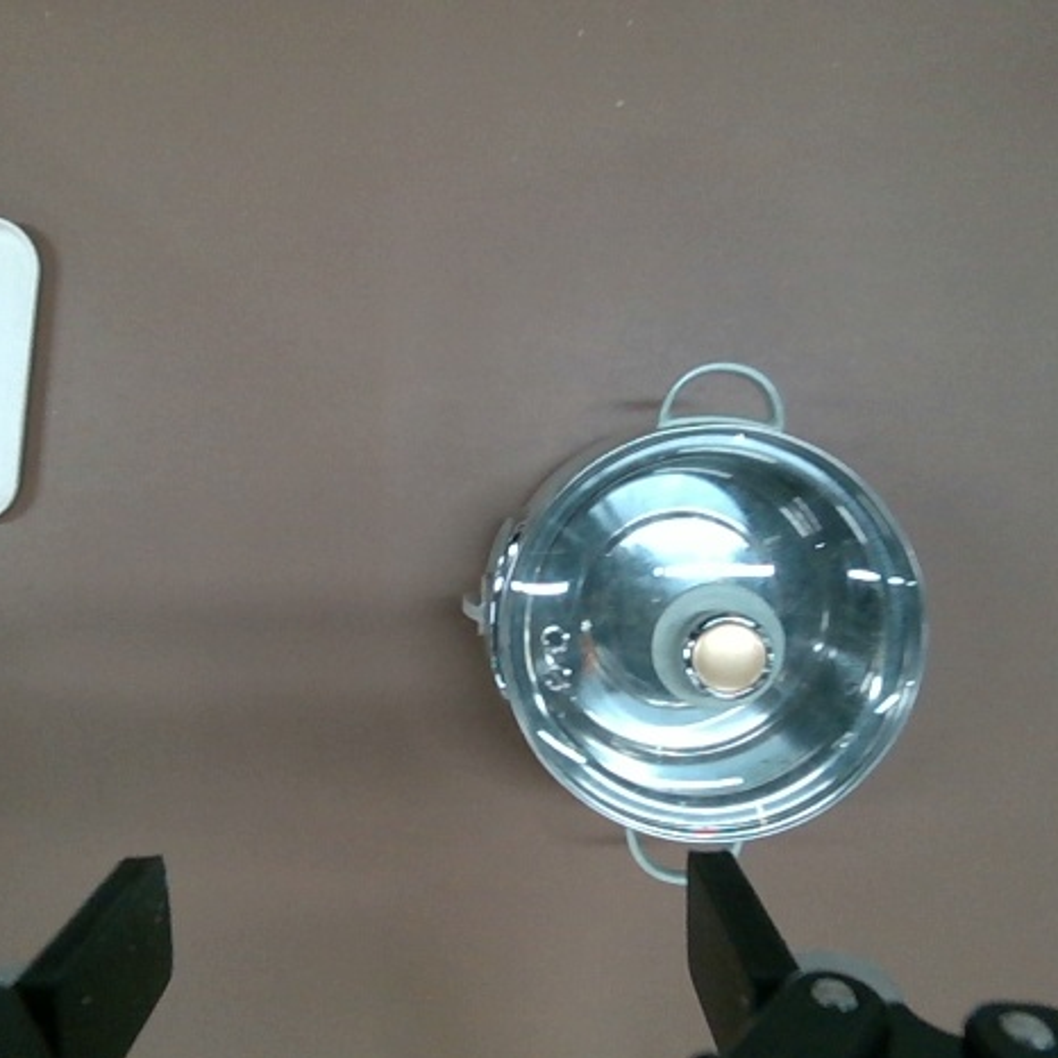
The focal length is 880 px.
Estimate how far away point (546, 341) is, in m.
0.62
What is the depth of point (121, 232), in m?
0.63
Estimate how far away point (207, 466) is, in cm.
63.7
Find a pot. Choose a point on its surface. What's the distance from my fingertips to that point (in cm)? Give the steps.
Where the fingertips would meet: at (429, 868), depth: about 16.4 cm
Pot: at (720, 659), depth: about 44.7 cm
Forward = object depth - fingertip depth = 44.7 - 16.4 = 28.3 cm
Right of the fingertips: about 13.0 cm
Down from the fingertips: about -0.3 cm
Total distance = sqrt(forward^2 + right^2 + down^2) = sqrt(28.3^2 + 13.0^2 + (-0.3)^2) = 31.1 cm
